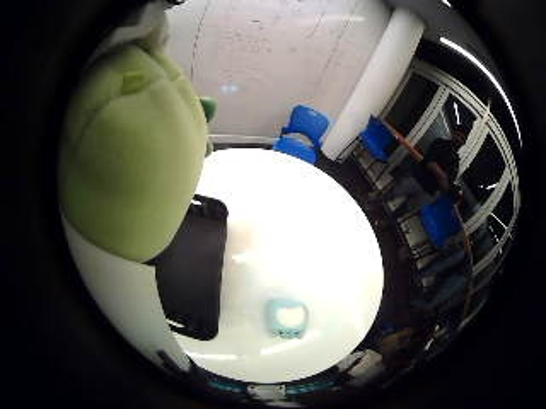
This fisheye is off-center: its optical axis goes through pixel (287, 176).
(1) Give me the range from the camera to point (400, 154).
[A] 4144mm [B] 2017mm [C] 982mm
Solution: [B] 2017mm
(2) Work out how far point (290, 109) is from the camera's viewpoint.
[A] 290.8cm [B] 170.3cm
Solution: [B] 170.3cm
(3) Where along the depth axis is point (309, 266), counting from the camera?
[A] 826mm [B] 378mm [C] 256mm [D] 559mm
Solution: [B] 378mm
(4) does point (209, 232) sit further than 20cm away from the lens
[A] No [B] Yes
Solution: [B] Yes
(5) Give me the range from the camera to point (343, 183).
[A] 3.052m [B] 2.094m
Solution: [B] 2.094m
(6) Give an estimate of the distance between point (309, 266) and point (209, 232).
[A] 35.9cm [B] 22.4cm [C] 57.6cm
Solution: [A] 35.9cm
